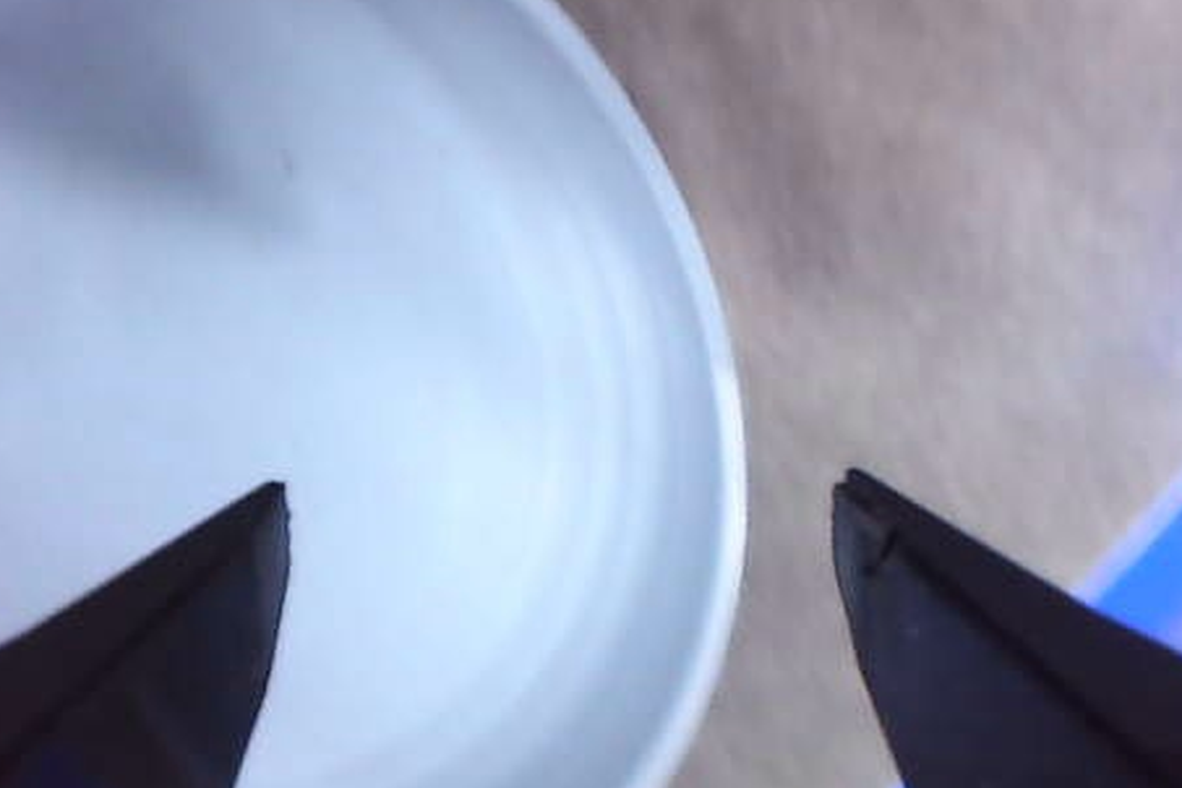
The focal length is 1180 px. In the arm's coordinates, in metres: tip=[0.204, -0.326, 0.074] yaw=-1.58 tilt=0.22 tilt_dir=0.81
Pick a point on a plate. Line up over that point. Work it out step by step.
Plate: pixel (168, 168)
Going straight down, the gripper lands at: (631, 389)
Error right in the picture ≈ -0.073 m
Error up in the picture ≈ 0.033 m
Picture right, in the arm's axes = (cos(yaw), sin(yaw)) = (cos(-1.58), sin(-1.58)) = (-0.009, -1.000)
Picture up, in the arm's axes = (-sin(yaw), cos(yaw)) = (1.000, -0.009)
Move = error right × picture right + error up × picture up = -0.073 × (-0.009, -1.000) + 0.033 × (1.000, -0.009) = (0.034, 0.073) m
Goal = tip + move = (0.204, -0.326) + (0.034, 0.073) = (0.238, -0.253) m
Distance to move = √(0.034² + 0.073²) = 0.081 m
Lined up before the move (within 0.02 m)? 0.081 ≥ 0.02, so no
